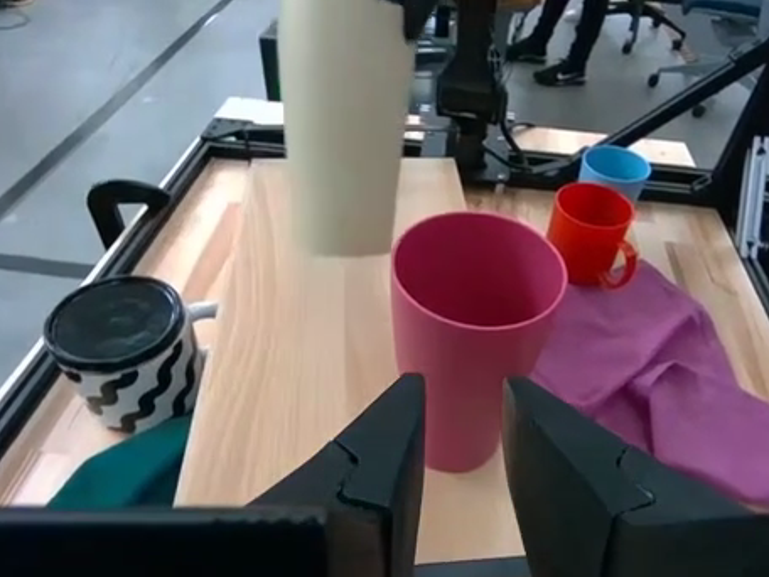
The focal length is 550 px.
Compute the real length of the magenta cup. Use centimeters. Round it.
Looks like 13 centimetres.
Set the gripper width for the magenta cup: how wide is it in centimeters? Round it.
That'd be about 7 centimetres.
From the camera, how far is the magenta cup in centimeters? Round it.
Estimated at 22 centimetres.
